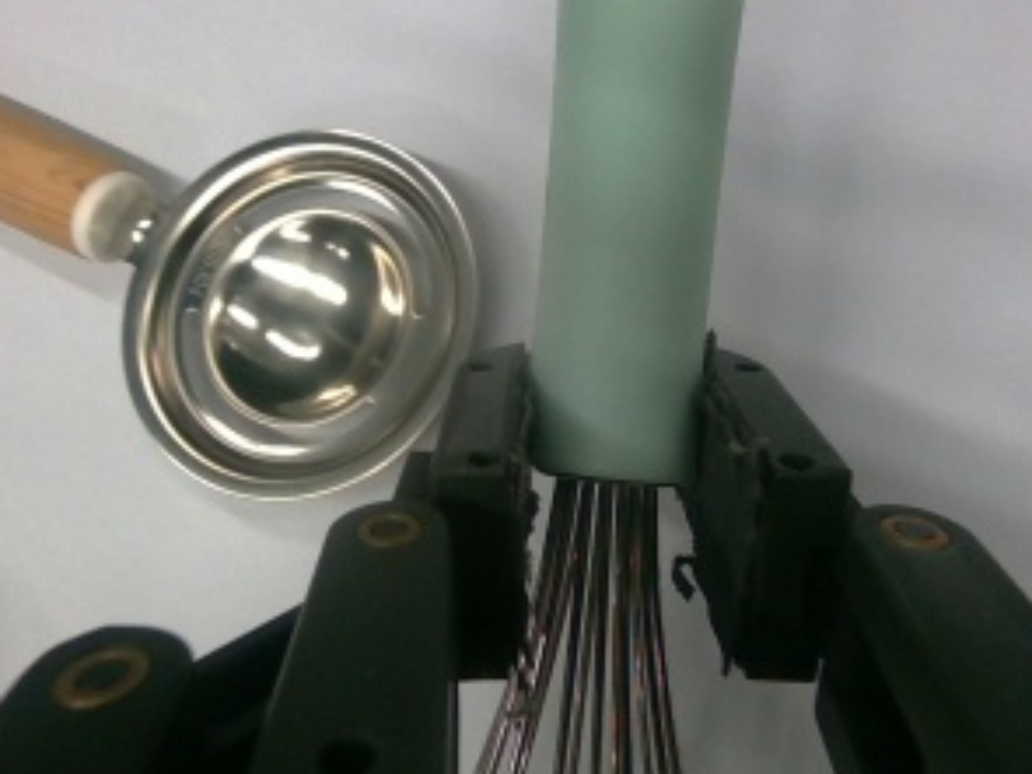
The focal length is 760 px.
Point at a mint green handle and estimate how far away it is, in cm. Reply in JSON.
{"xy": [648, 8], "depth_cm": 9.0}
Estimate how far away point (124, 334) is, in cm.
15.3
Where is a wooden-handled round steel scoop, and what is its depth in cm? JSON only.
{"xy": [302, 285], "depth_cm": 14.6}
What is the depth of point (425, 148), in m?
0.165
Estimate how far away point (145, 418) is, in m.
0.148
